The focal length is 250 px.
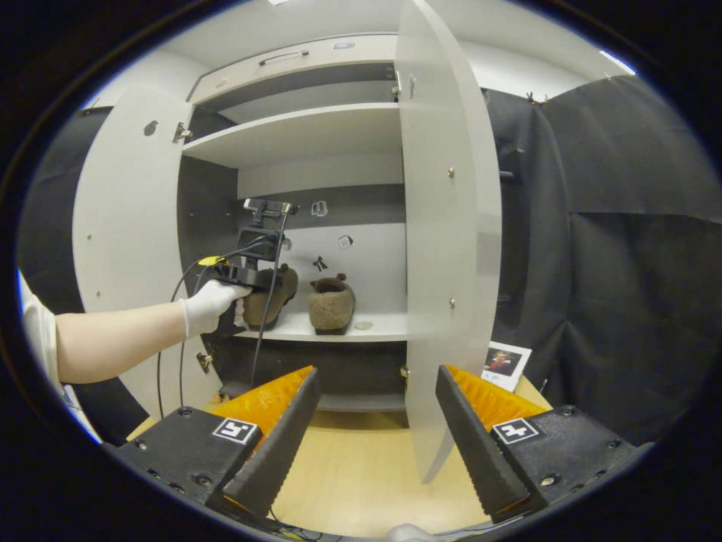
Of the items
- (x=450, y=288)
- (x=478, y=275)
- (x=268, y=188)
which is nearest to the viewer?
(x=478, y=275)

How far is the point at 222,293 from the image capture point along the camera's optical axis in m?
0.322

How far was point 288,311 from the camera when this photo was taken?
53.6 centimetres

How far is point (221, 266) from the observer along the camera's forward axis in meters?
0.338

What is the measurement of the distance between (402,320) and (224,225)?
544 millimetres

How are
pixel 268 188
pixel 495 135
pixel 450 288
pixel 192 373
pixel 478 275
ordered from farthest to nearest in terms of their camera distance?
1. pixel 495 135
2. pixel 268 188
3. pixel 192 373
4. pixel 450 288
5. pixel 478 275

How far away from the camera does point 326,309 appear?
0.400 m

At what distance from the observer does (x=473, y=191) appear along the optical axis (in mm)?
108

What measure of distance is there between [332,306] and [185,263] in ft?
1.155

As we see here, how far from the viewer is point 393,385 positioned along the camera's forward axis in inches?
19.30

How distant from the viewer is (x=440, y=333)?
191 mm

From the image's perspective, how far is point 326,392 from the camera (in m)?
0.475

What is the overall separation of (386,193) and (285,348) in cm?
58.8

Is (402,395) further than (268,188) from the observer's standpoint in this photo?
No

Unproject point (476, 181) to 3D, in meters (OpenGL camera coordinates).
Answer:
(0.057, 0.051, -0.102)

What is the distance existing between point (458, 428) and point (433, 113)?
0.800ft

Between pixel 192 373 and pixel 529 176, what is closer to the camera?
pixel 192 373

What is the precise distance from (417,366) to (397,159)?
0.574 m

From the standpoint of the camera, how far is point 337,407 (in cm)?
42.5

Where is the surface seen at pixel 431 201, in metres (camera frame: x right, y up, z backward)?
(0.063, 0.072, -0.203)

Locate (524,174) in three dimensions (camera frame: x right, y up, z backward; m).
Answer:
(0.699, 0.487, -0.786)

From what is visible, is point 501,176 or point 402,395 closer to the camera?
point 402,395

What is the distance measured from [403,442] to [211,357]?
49.9cm
